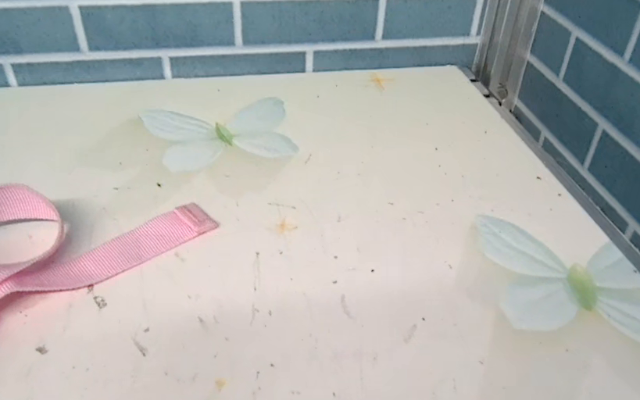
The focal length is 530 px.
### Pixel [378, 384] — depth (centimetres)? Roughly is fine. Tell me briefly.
Seen from the camera, pixel [378, 384] lies at a depth of 23 cm.

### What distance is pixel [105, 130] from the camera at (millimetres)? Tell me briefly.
The depth of pixel [105, 130] is 383 mm.

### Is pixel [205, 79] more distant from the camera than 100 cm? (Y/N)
N.

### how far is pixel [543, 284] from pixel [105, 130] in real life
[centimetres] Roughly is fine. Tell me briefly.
Pixel [105, 130] and pixel [543, 284] sit about 31 cm from each other.

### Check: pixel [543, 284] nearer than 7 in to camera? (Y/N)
N.

